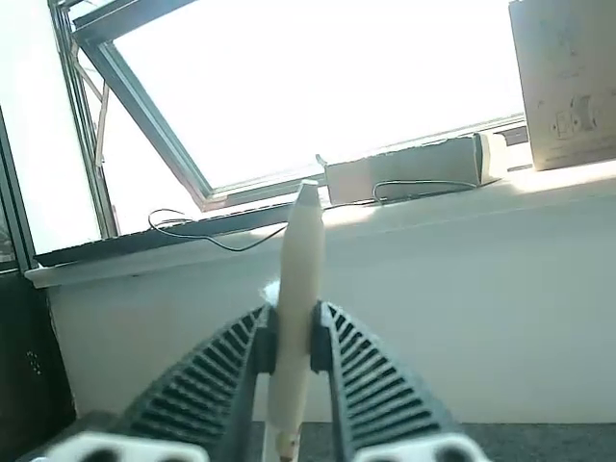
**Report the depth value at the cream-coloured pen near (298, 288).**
Approx. 5 inches.

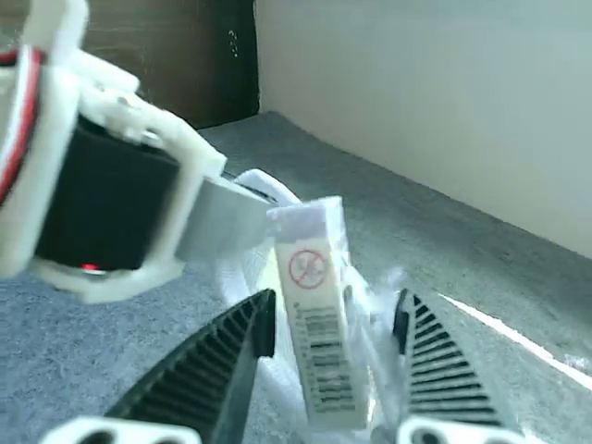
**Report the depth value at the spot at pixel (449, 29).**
Approx. 18 inches.

